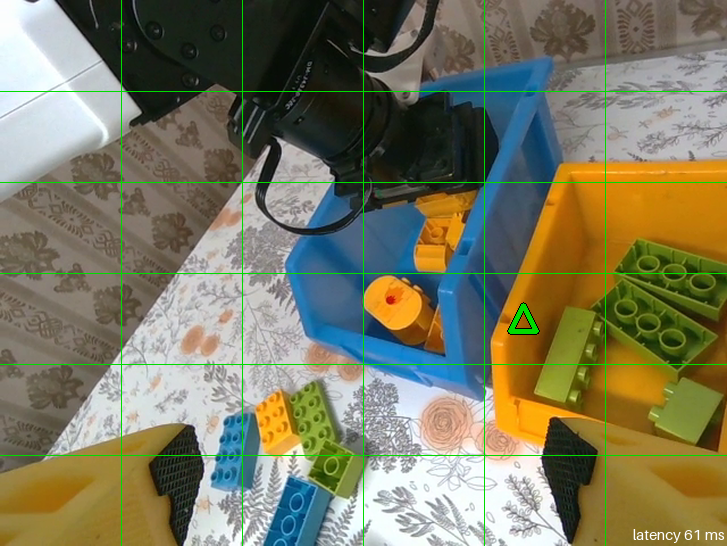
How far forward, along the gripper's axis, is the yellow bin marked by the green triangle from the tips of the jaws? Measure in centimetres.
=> The along-axis distance from the fingertips to the yellow bin marked by the green triangle works out to 16.1 cm.
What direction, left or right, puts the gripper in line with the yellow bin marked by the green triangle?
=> The yellow bin marked by the green triangle is positioned to the gripper's right.
